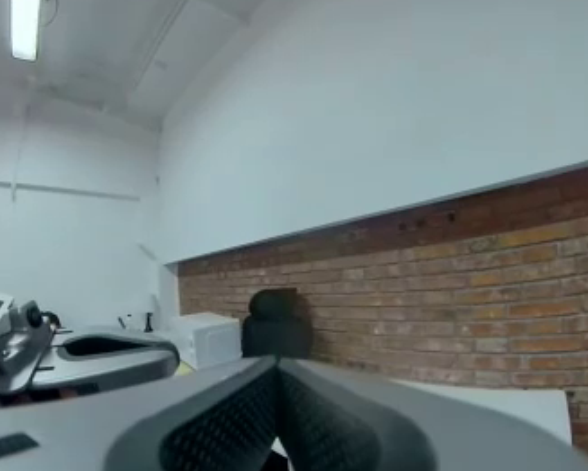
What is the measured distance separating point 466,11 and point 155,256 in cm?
279.2

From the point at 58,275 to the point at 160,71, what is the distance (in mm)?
1939

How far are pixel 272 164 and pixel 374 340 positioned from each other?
96.4 cm

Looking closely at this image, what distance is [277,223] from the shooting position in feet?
4.317

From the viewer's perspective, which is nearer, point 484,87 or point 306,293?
point 484,87

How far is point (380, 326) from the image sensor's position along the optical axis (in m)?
1.061

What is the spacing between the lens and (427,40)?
0.801 m

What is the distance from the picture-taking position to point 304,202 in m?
1.199

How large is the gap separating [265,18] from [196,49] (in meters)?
0.693

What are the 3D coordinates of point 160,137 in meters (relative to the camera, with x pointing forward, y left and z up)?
(2.668, 1.441, 1.057)

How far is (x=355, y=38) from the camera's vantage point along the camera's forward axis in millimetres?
1014

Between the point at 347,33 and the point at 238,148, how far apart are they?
2.907ft

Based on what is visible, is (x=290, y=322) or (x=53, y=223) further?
(x=53, y=223)

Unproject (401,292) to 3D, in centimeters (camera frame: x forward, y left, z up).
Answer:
(100.9, -42.0, -22.2)

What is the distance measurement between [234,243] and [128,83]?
2.018 m

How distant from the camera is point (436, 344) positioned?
89.5 cm

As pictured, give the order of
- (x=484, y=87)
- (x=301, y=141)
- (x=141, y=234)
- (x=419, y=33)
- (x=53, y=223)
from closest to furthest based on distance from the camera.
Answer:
(x=484, y=87)
(x=419, y=33)
(x=301, y=141)
(x=53, y=223)
(x=141, y=234)

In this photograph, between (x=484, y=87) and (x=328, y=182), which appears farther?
(x=328, y=182)

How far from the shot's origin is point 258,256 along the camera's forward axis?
5.369ft

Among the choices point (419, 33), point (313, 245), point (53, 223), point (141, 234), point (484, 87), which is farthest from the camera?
point (141, 234)

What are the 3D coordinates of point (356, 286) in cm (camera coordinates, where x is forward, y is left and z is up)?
(115.2, -27.2, -22.3)

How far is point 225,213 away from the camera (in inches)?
64.81

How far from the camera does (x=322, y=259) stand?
1.291 meters
